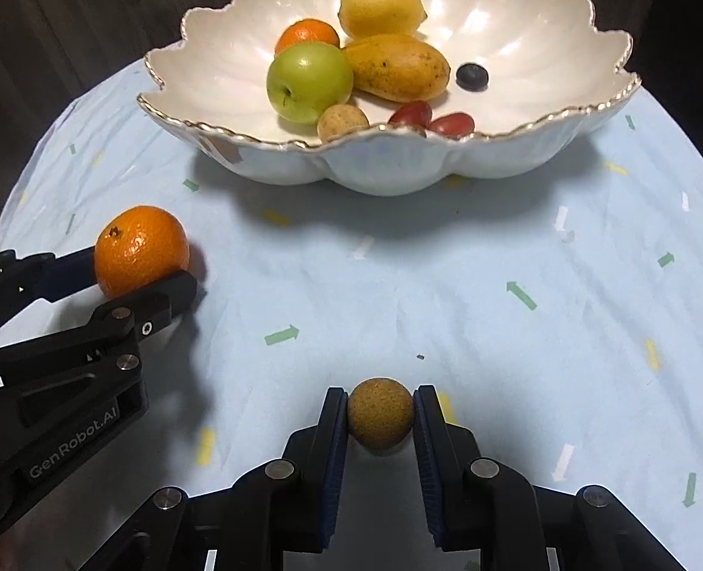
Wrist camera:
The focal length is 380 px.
Query: Is the point at (571,381) further back in the scene than the point at (191,179)?
Result: no
Query: Which is at a greater distance from the camera, the point at (267,165) or the point at (559,205)?
Result: the point at (559,205)
Query: Work out whether the point at (221,511) or the point at (377,266) is the more distant one.
Result: the point at (377,266)
